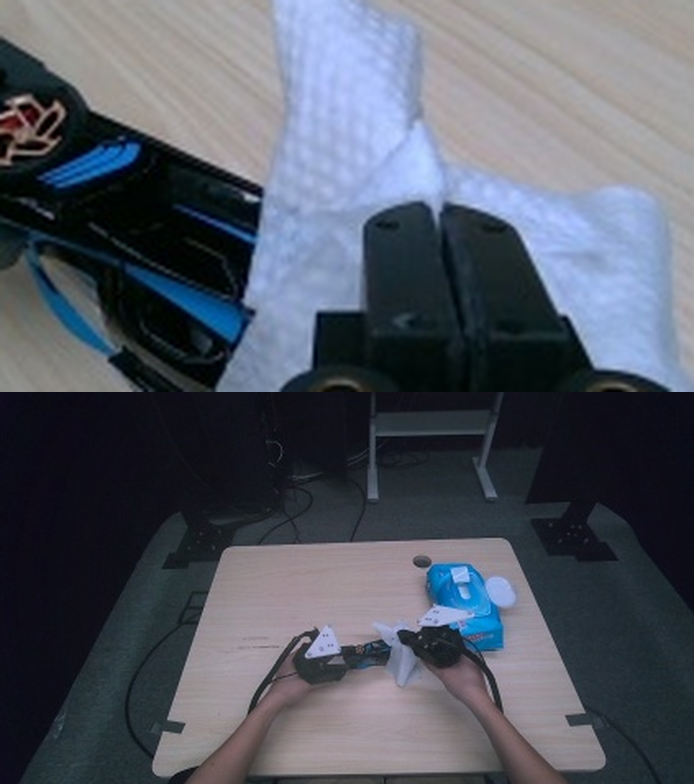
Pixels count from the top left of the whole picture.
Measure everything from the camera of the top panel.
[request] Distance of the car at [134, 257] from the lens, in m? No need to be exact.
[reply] The camera is 0.14 meters from the car at [134, 257].
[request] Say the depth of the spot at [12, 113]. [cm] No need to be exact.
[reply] About 15 centimeters.
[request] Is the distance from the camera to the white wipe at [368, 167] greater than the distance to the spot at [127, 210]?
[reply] nope
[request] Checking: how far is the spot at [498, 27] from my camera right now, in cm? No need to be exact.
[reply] Approximately 27 centimeters.
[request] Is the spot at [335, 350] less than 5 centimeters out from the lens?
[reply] nope
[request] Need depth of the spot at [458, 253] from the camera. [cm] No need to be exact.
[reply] Maybe 9 centimeters.
